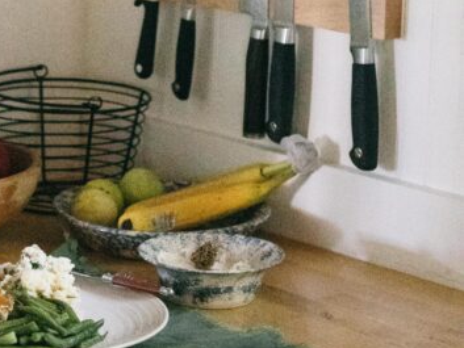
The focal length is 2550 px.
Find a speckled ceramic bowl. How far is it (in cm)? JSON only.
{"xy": [130, 238], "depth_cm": 251.2}
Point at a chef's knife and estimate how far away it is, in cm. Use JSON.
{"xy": [359, 4], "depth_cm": 248.7}
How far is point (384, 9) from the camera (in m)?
2.491
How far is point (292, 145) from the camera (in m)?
2.582
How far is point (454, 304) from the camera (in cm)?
243.5
